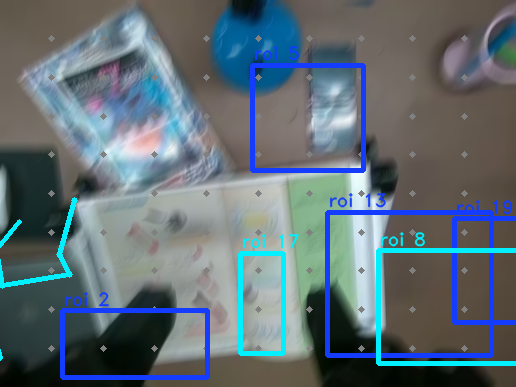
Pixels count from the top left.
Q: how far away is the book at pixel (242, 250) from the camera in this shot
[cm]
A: 41 cm.
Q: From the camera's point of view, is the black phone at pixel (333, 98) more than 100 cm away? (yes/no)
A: No.
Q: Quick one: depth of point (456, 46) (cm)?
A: 49 cm.
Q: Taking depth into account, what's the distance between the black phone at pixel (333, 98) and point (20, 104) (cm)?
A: 51 cm.
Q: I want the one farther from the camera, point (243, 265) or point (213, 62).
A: Point (213, 62).
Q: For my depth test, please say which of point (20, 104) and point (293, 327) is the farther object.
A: Point (20, 104).
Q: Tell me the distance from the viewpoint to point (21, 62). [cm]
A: 49 cm.
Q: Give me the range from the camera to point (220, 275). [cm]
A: 44 cm.
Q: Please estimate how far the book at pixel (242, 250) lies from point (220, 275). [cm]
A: 6 cm.
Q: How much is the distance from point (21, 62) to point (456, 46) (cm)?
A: 69 cm.
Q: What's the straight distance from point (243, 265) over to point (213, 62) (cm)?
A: 32 cm.
